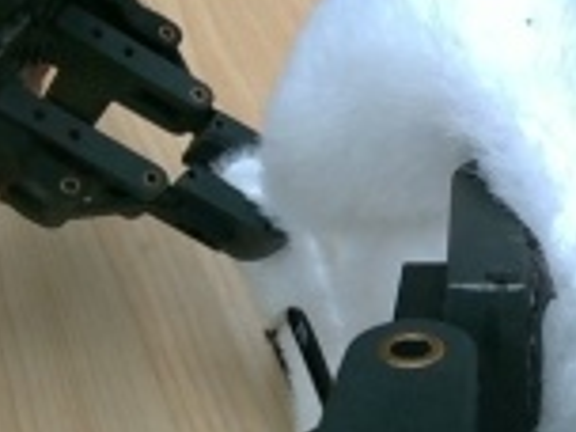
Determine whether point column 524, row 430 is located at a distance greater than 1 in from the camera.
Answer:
Yes.
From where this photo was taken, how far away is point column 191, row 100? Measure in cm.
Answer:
Estimated at 26.0 cm.
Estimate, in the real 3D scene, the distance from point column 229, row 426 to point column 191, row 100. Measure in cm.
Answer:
Roughly 12.8 cm.
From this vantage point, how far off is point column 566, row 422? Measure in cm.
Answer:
Roughly 8.2 cm.
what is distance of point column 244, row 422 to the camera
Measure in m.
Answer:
The depth is 0.321 m.
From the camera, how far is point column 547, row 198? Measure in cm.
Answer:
9.2 cm.
